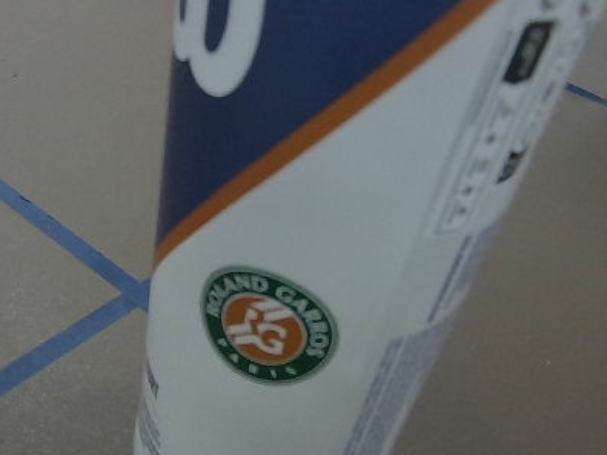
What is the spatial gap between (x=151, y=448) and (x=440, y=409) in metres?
0.137

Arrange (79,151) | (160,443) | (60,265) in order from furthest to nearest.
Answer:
(79,151)
(60,265)
(160,443)

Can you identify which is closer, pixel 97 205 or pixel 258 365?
pixel 258 365

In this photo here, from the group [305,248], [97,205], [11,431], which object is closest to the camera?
[305,248]

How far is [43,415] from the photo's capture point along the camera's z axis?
24.8 cm

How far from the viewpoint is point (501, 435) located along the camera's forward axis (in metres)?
0.287

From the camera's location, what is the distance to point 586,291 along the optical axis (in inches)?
14.56

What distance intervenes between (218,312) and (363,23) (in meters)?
0.068

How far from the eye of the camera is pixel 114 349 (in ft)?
0.909

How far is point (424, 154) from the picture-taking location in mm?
115

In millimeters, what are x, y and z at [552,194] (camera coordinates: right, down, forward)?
(145, -19, 435)

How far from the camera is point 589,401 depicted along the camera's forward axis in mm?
311

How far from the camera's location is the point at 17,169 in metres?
0.350

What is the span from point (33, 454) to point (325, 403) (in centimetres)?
13.2

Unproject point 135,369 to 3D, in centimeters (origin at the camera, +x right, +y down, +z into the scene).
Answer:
(-6.5, 5.5, 27.2)

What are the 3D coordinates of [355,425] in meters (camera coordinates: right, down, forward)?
(0.012, 0.044, 0.162)

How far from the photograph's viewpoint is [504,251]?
0.382 meters

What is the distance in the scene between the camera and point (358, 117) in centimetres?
11.1

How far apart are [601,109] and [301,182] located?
1.579ft

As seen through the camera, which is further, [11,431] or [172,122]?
[11,431]

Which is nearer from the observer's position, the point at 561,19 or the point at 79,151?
the point at 561,19

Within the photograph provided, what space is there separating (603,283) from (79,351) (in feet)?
0.859

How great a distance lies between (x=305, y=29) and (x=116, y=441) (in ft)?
0.616
